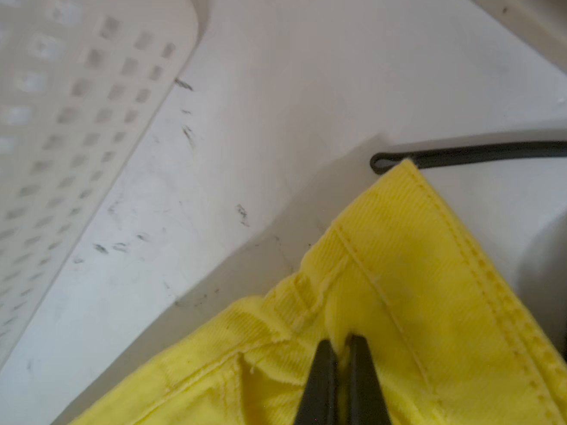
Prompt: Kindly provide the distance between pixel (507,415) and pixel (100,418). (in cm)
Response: 17.9

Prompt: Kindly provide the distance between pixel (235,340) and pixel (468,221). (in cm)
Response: 10.0

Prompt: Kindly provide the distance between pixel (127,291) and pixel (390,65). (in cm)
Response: 16.2

